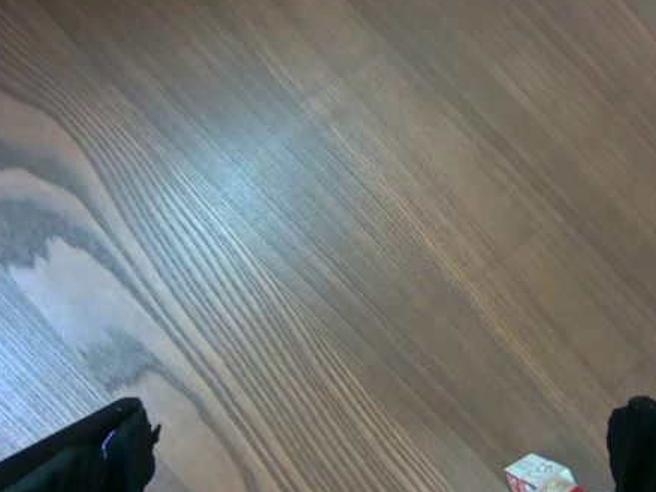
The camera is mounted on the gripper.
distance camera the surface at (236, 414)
39.6cm
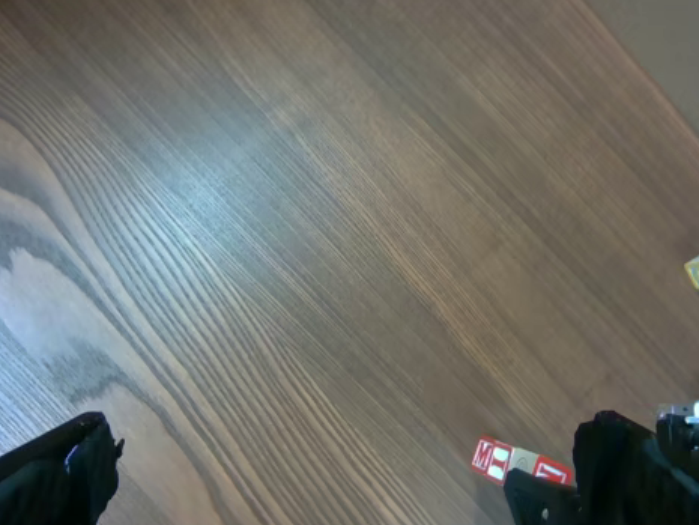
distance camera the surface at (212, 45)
44.8cm
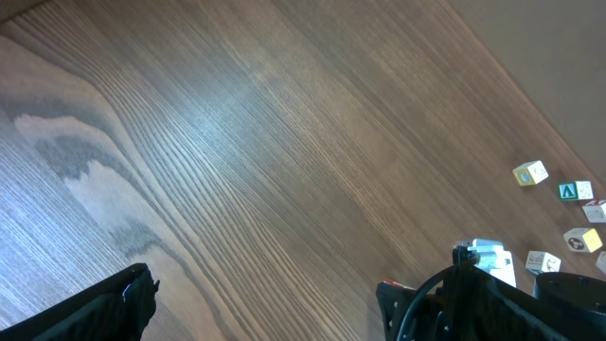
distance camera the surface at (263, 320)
38.9cm
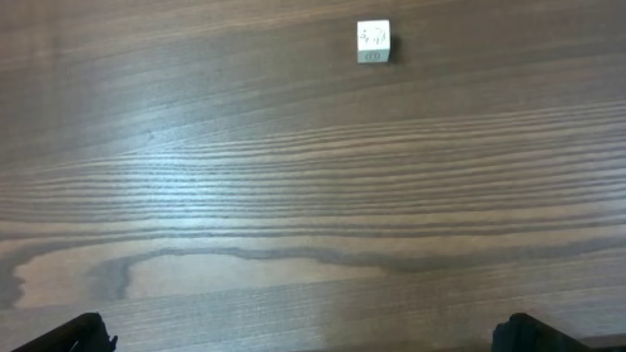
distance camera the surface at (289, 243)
40.5cm
